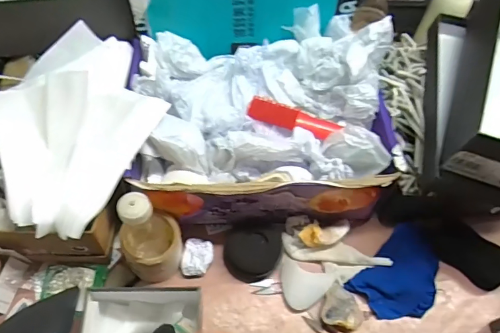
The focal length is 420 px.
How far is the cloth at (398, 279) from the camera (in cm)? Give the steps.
Endpoints: (430, 248), (372, 313)
True size: about 13.6 cm
Size in pixels = sqrt((430 - 372)^2 + (313 - 248)^2) = 87 px
Distance = focal length * true size / size in pixels = 420 * 13.6 / 87 = 65.7 cm
